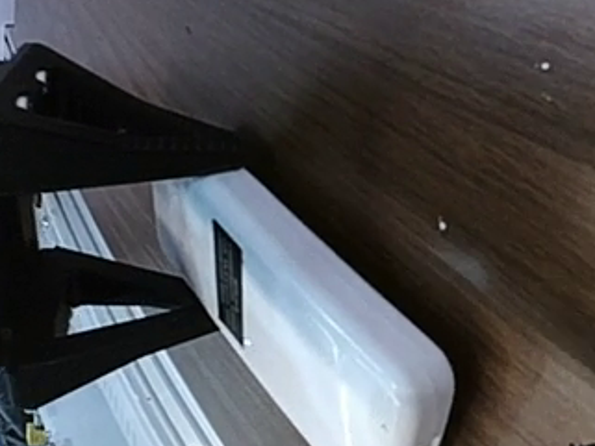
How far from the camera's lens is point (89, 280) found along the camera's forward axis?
219 millimetres

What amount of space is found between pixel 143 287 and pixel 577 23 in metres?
0.168

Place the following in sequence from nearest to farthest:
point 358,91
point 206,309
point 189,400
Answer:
point 358,91 → point 206,309 → point 189,400

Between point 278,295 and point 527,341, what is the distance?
6.2 centimetres

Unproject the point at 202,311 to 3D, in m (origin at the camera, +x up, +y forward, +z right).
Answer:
(-0.030, 0.207, -0.031)

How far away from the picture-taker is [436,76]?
127 millimetres

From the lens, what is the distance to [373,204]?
15.1 centimetres

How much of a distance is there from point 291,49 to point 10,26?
2.236 ft

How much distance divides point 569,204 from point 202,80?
5.99 inches

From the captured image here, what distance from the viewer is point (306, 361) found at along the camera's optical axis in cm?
14.9

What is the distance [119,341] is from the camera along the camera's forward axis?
19.1cm

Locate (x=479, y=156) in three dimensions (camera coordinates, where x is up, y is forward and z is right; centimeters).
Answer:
(1.3, 12.0, 3.6)

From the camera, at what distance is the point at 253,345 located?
17.5 centimetres

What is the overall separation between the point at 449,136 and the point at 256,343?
0.263ft

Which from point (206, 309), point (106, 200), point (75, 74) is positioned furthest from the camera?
point (106, 200)

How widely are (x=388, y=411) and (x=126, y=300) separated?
0.122m

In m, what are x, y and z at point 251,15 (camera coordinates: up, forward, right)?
(0.064, 0.187, -0.015)

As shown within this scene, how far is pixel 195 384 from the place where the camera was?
27.8 centimetres

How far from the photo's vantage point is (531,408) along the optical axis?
119 mm

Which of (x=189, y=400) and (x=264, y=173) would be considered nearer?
(x=264, y=173)

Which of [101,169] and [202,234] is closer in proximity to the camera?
[101,169]

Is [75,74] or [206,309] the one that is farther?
[206,309]

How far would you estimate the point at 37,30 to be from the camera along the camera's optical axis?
510 millimetres
